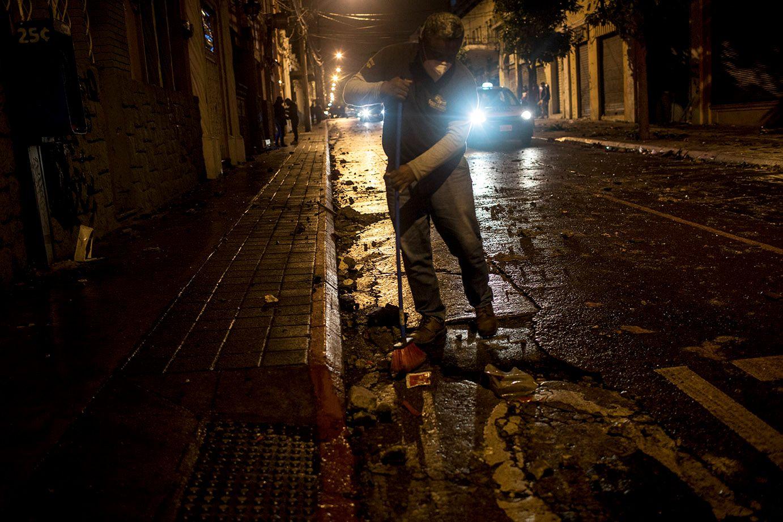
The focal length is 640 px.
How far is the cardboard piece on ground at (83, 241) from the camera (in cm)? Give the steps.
Edges: (84, 225), (82, 261)
Real size: about 37.0 cm
Size in pixels = sqrt((84 - 82)^2 + (261 - 225)^2) = 36 px
Distance from the camera = focal length * real size / size in pixels = 640 * 37.0 / 36 = 657.8 cm
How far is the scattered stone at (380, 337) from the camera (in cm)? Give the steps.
Edges: (367, 337), (395, 337)
Real size: about 18.7 cm
Size in pixels = 395 - 367 = 28 px
Distance from the camera = focal length * real size / size in pixels = 640 * 18.7 / 28 = 427.4 cm
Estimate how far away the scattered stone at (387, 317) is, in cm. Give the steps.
Edges: (367, 314), (408, 317)
Real size: about 29.2 cm
Size in pixels = sqrt((408 - 367)^2 + (317 - 314)^2) = 41 px
Distance from the camera = focal length * real size / size in pixels = 640 * 29.2 / 41 = 455.8 cm
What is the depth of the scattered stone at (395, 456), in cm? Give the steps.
Edges: (380, 456), (406, 456)
Real size: about 11.2 cm
Size in pixels = 406 - 380 = 26 px
Distance from the camera = focal length * real size / size in pixels = 640 * 11.2 / 26 = 275.7 cm
